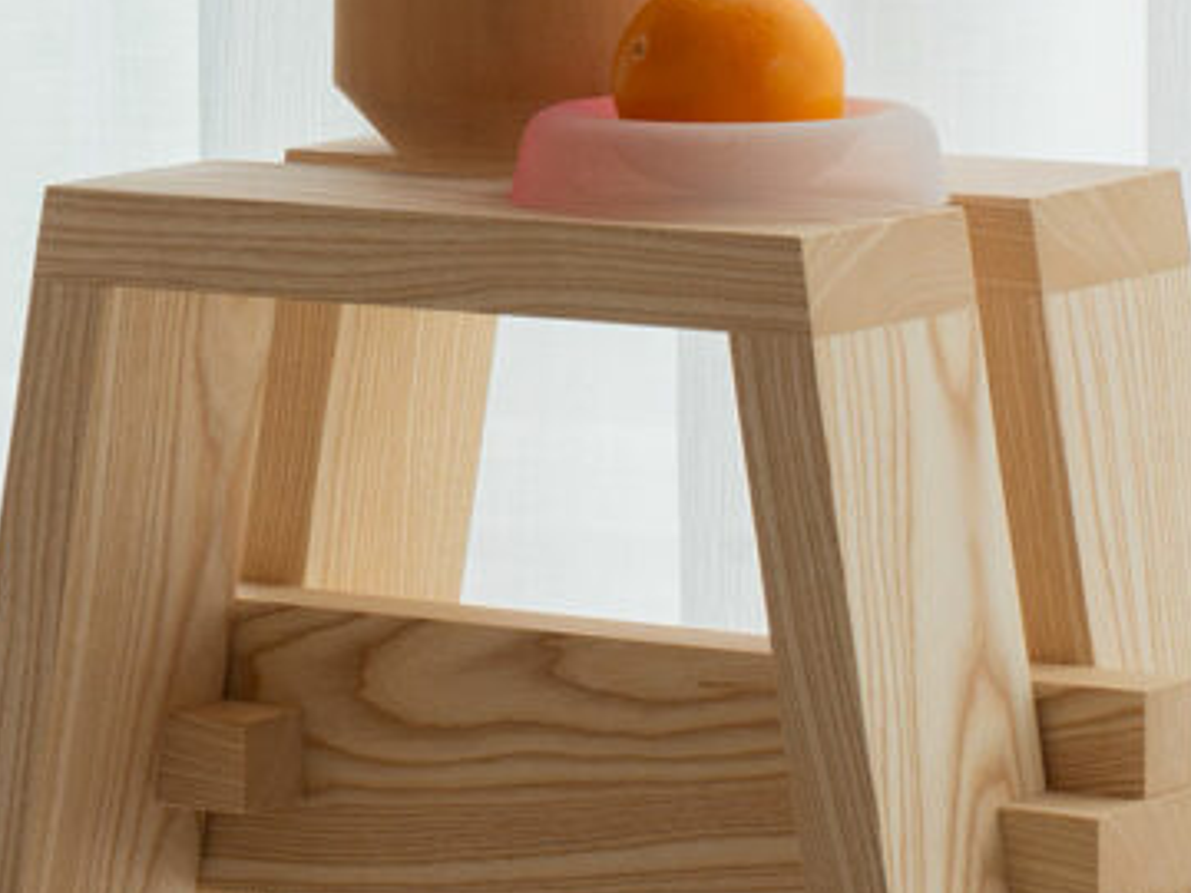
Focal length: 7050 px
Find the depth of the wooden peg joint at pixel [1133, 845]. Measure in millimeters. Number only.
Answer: 2132
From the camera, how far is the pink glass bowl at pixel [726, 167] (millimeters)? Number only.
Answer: 2137
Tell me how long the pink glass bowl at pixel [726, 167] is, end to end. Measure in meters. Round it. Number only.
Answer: 0.13
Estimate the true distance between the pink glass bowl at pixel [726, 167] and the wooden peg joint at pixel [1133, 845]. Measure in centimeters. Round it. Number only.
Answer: 24
